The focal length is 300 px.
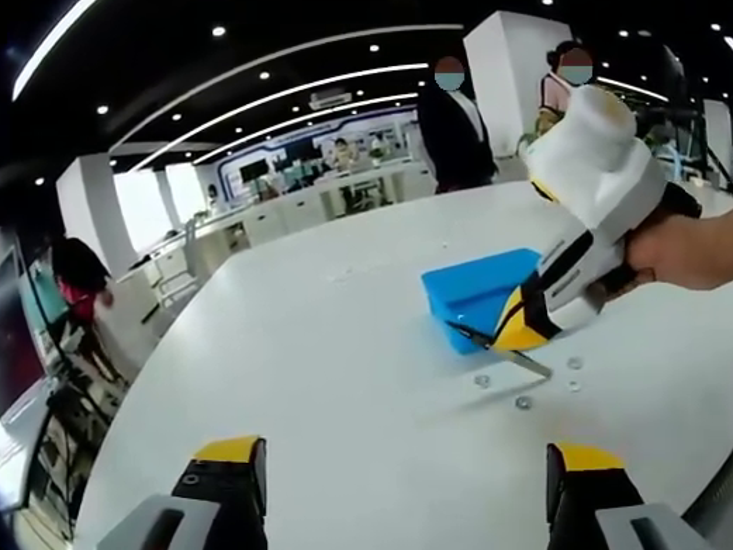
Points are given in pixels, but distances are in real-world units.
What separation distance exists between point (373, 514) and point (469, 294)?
1.010ft

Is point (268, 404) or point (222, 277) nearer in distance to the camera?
point (268, 404)

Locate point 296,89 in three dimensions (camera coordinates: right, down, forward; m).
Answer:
(-1.183, -2.881, 3.875)

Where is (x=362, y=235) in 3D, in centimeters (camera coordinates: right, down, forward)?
(-1.3, -11.1, 83.8)

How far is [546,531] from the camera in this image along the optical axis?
113 mm

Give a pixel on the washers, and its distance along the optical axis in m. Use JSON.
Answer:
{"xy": [522, 403], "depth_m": 0.222}

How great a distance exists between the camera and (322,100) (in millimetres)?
4596

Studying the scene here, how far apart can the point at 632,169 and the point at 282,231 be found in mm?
2687

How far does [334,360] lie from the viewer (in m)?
0.359

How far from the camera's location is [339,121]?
4.724m

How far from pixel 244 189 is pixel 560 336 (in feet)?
17.865

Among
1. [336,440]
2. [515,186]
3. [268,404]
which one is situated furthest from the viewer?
[515,186]

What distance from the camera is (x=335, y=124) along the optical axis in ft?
15.504

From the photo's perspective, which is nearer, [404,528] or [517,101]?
[404,528]

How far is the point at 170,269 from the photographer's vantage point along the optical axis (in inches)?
94.66

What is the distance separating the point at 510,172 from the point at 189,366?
3.148 metres

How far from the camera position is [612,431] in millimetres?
155

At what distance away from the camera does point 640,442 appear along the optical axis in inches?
5.15

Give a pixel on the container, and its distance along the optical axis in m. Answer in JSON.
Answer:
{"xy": [484, 293], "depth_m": 0.396}

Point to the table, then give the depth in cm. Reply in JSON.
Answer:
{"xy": [379, 265], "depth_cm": 60.5}
